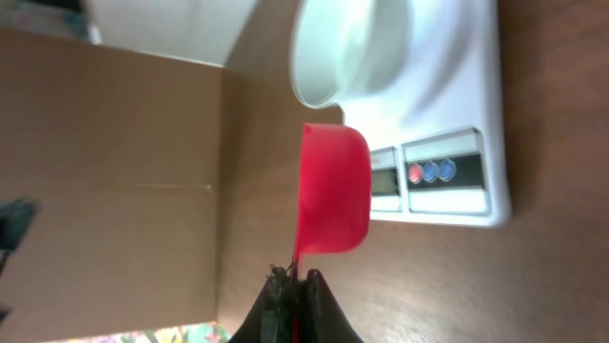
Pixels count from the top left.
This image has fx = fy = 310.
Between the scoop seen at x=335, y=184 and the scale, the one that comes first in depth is the scoop.
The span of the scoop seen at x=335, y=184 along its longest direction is 5 cm.
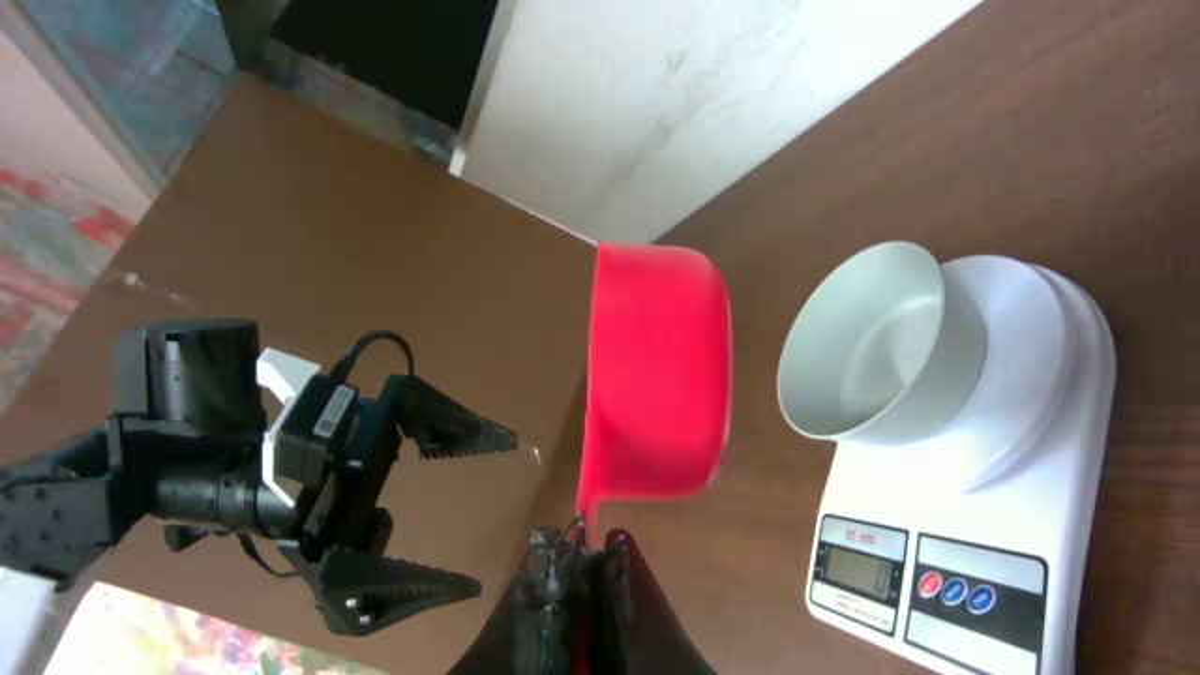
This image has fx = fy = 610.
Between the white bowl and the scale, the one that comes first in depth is the scale.
